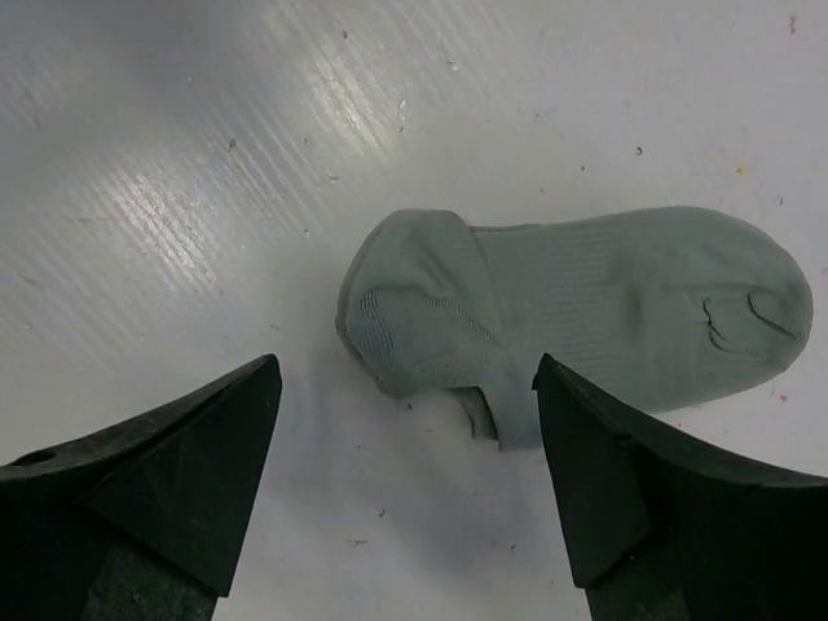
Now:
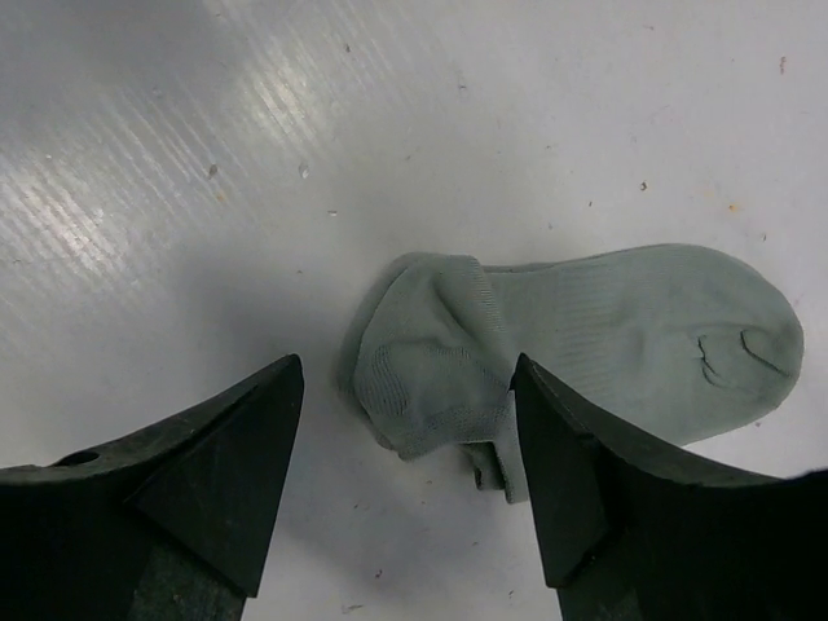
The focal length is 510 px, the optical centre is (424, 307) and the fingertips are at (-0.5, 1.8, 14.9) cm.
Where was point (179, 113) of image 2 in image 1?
[206, 96]
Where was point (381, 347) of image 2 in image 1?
[368, 292]
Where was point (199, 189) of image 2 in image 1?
[222, 159]
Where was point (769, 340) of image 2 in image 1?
[776, 302]
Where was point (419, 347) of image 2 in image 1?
[405, 295]
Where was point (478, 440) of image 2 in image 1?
[465, 384]
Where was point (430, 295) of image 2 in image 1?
[414, 247]
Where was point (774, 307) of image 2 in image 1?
[780, 267]
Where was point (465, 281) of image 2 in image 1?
[448, 235]
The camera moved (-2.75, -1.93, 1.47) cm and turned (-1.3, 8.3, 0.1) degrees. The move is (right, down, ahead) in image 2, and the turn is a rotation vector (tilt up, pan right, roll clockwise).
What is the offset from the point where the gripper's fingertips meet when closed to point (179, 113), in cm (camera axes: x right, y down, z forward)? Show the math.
In image 1: (206, 96)
Lens distortion: small
Corrected for the turn = (206, 96) rotated by (1.3, -8.3, -0.1) degrees = (109, 66)
Parallax in x = 109 - 179 = -70 px
Pixels from centre = 109 - 424 = -315 px
Depth = (focal length × move right - pixels from centre × move ahead) / parallax = (510 × (-2.75) - (-315) × 1.47) / (-70) = (-1402.5 - (-463.05)) / (-70) = -939.45 / (-70) = 13.4 cm
Right of the camera = (x - centre x) × depth / focal length = (179 - 424) × 13.4 / 510 = -6.4 cm
Down from the camera = (y - centre y) × depth / focal length = (113 - 307) × 13.4 / 510 = -5.1 cm
From the fingertips = (right, down, depth) - fingertips = (-6.4, -5.1, 13.4) - (-0.5, 1.8, 14.9) = (-5.9, -6.9, -1.5) cm
Between the fingers? no
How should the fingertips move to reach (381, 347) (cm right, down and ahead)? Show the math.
In image 1: (368, 292)
Lens distortion: small
Corrected for the turn = (368, 292) rotated by (1.3, -8.3, -0.1) degrees = (291, 280)
Parallax in x = 291 - 381 = -90 px
Pixels from centre = 291 - 424 = -133 px
Depth = (focal length × move right - pixels from centre × move ahead) / parallax = (510 × (-2.75) - (-133) × 1.47) / (-90) = (-1402.5 - (-195.51)) / (-90) = -1206.99 / (-90) = 13.4 cm
Right of the camera = (x - centre x) × depth / focal length = (381 - 424) × 13.4 / 510 = -1.1 cm
Down from the camera = (y - centre y) × depth / focal length = (347 - 307) × 13.4 / 510 = 1.1 cm
From the fingertips = (right, down, depth) - fingertips = (-1.1, 1.1, 13.4) - (-0.5, 1.8, 14.9) = (-0.6, -0.7, -1.5) cm
Between the fingers? maybe
